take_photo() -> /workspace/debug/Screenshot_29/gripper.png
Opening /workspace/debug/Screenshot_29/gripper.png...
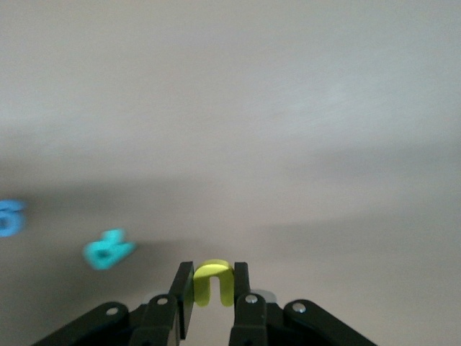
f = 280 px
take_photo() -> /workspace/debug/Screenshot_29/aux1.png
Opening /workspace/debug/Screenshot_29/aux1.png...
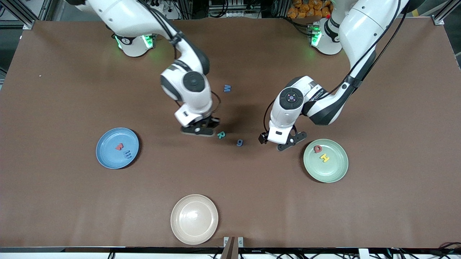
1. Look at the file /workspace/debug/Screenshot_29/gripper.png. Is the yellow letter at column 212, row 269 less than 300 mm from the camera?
yes
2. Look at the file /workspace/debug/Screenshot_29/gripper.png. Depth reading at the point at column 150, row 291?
259 mm
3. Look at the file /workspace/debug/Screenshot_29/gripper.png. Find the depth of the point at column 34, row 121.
241 mm
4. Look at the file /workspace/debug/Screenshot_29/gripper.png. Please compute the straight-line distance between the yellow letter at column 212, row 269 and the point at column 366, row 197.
181 mm
